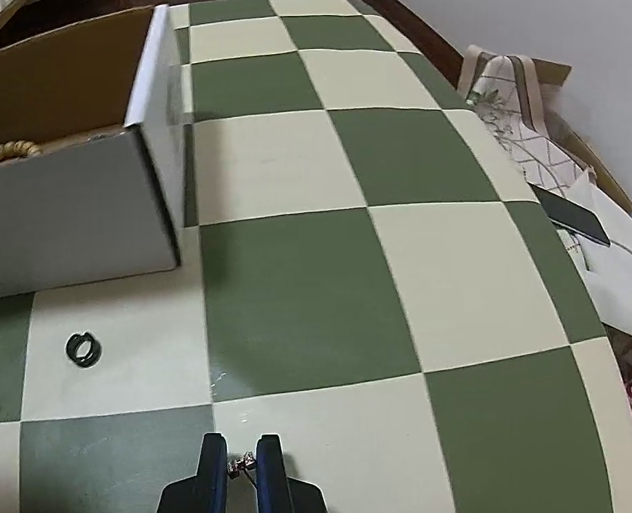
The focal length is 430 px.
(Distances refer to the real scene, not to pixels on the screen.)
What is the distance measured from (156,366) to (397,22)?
5.409ft

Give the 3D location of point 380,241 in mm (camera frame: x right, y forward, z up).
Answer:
(28, 183, 7)

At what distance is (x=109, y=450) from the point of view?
12.1 cm

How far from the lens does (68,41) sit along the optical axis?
17.8 cm

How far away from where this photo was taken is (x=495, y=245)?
190mm

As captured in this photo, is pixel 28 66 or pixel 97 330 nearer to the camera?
pixel 97 330

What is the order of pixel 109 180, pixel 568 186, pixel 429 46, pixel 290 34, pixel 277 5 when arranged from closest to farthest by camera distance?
pixel 109 180
pixel 290 34
pixel 277 5
pixel 568 186
pixel 429 46

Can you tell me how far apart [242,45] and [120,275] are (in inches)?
8.60

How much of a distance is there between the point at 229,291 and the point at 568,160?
2.490 feet

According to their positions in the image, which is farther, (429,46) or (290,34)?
(429,46)

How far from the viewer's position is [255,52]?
28.6 cm

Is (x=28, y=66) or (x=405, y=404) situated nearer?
(x=405, y=404)

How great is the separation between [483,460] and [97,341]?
0.493ft

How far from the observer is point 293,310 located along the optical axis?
160mm

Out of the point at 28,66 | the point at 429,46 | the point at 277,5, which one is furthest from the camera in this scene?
the point at 429,46

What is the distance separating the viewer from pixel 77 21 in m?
1.490

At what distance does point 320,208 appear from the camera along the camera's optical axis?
192mm

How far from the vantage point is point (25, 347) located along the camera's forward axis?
14.0cm

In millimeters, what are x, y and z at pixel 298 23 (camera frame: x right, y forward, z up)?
(-6, 325, 200)

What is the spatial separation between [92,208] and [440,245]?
0.142 metres

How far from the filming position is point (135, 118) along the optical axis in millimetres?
112

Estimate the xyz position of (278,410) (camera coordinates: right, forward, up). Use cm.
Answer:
(-1.2, 13.6, -5.1)
